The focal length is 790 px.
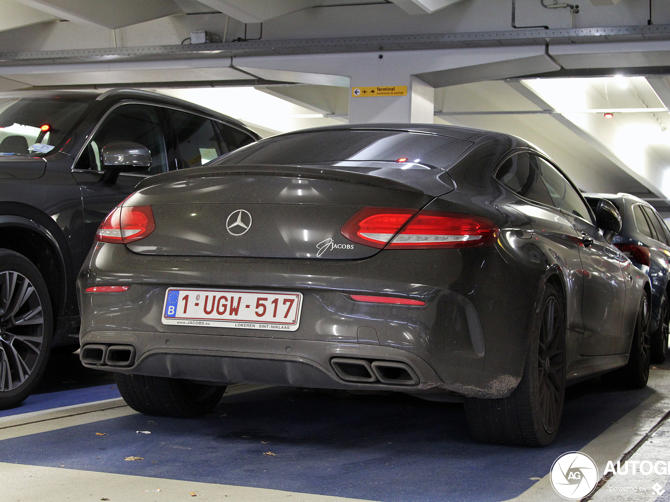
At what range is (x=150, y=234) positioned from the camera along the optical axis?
3.13 meters

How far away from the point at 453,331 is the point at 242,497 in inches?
36.2

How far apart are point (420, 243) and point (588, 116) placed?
1575 centimetres

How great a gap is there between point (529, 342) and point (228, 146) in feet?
11.4

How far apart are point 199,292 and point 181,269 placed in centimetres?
12

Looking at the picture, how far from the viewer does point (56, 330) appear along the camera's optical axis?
4.39 m

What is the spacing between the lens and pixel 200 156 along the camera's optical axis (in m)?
5.61

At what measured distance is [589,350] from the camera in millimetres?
4032

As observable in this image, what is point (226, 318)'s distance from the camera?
9.61 ft

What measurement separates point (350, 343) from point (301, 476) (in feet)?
1.76

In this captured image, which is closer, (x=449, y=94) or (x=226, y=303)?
(x=226, y=303)

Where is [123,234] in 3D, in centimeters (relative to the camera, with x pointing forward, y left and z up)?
(320, 86, 7)

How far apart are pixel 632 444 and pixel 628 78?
13.5 metres

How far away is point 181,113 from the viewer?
5500 mm

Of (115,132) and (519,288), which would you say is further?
(115,132)

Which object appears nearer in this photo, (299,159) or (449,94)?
(299,159)

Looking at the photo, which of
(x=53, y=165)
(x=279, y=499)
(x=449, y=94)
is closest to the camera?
(x=279, y=499)

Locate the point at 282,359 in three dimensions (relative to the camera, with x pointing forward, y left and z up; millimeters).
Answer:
(2848, 190, -390)

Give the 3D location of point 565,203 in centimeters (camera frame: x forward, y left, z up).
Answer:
(431, -126, 26)

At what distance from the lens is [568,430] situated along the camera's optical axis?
12.8ft

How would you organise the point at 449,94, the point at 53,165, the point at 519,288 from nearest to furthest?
1. the point at 519,288
2. the point at 53,165
3. the point at 449,94

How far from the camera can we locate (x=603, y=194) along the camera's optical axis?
282 inches

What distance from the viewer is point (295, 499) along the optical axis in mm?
2574
